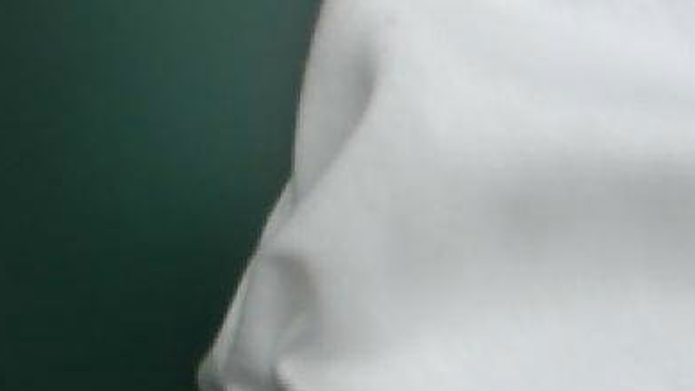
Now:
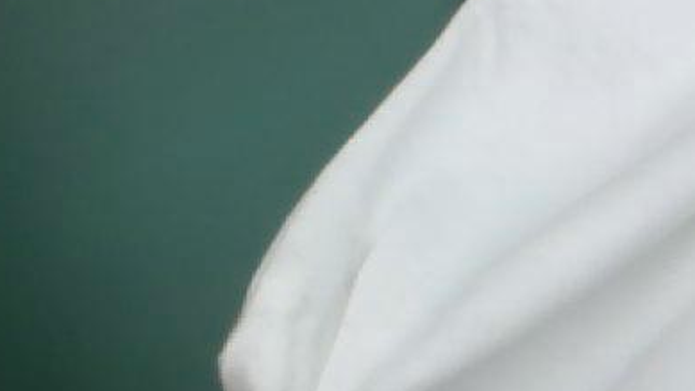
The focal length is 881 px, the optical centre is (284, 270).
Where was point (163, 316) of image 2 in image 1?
[239, 128]
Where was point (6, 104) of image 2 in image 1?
out of view
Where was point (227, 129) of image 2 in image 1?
out of view
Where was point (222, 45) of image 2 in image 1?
out of view
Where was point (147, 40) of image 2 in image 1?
out of view
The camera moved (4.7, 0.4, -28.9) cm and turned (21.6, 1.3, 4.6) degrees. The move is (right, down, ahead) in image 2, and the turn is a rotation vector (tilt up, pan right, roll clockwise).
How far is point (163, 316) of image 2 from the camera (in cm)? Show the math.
Same point in image 1: (239, 128)
Lens distortion: small
Corrected for the turn = (239, 128) rotated by (-21.6, -1.3, -4.6) degrees = (220, 469)
Disparity in y = 469 - 316 = 153 px
Pixels from centre = 469 - 270 = 199 px
Depth = (focal length · move down - pixels from centre · move ahead) / disparity = (881 · 0.4 - 199 · (-28.9)) / 153 = (352.4 - (-5751.1)) / 153 = 6103.5 / 153 = 39.9 cm
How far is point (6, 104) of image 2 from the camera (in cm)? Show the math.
Same point in image 1: out of view, so can't triangulate
Estimated depth ≈ 42.6 cm
